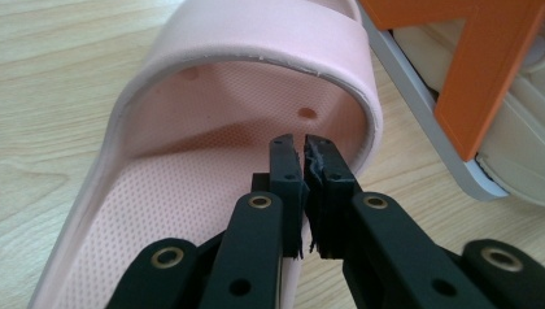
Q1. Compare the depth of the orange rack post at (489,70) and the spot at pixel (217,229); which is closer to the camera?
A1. The spot at pixel (217,229).

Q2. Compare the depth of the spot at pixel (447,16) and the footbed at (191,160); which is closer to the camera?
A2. The footbed at (191,160).

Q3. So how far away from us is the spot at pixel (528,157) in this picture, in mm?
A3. About 158 mm.

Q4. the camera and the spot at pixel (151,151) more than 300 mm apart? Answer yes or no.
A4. no

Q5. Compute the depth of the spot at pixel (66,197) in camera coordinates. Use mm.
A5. That's 122 mm.

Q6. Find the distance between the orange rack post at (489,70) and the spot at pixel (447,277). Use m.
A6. roughly 0.147 m

